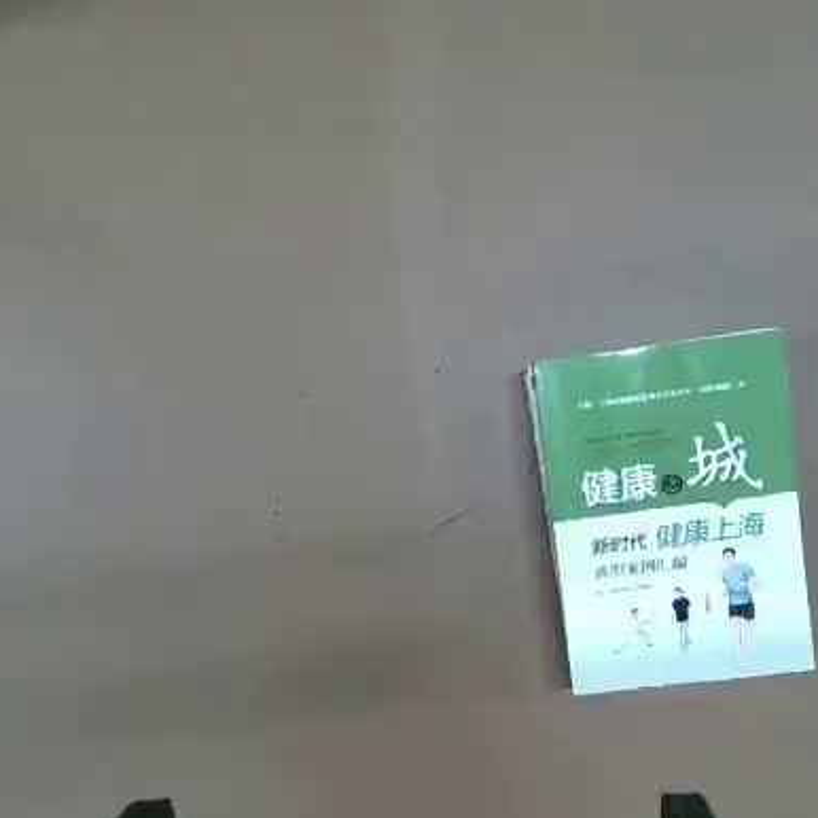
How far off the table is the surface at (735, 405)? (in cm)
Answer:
About 4.3 centimetres.
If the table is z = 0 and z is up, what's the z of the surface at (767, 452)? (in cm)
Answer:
About 4.2 centimetres.
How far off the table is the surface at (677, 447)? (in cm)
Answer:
About 4.2 centimetres.
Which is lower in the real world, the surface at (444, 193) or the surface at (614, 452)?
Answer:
The surface at (444, 193).
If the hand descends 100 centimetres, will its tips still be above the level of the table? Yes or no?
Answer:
No.
